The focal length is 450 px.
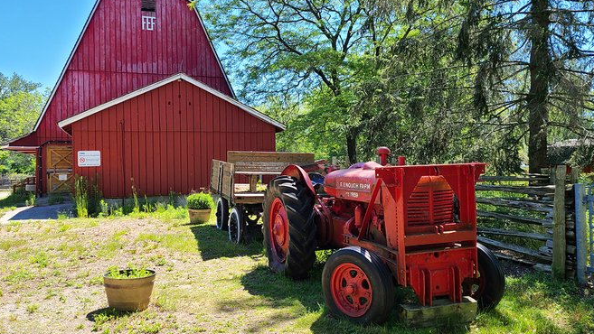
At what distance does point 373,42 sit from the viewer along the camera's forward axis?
16.4 metres

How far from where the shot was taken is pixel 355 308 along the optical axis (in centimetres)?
440

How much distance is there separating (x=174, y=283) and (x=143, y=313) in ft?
4.08

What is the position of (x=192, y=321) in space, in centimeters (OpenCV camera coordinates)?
(-109, 161, 463)

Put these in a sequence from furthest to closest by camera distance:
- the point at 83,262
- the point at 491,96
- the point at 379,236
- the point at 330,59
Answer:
1. the point at 330,59
2. the point at 491,96
3. the point at 83,262
4. the point at 379,236

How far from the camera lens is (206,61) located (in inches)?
815

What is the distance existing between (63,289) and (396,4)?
8412 millimetres

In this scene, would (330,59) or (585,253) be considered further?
(330,59)

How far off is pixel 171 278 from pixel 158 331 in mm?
2093

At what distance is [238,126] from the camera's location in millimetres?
16693

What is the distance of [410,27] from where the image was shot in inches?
534

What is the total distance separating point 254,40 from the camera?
20.7 m

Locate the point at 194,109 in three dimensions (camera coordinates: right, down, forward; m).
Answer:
(-3.66, -2.05, 16.07)

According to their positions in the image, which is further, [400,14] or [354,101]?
[354,101]

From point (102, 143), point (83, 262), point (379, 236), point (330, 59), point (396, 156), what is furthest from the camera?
point (330, 59)

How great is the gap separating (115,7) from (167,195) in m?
9.32

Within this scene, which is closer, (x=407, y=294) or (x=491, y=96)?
(x=407, y=294)

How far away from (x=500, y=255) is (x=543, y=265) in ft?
2.58

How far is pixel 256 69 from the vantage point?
20.8 m

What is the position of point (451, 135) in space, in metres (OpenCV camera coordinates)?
(3.20, -0.64, 9.38)

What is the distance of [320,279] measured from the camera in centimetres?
589

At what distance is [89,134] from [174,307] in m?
11.3

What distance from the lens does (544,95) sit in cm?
795
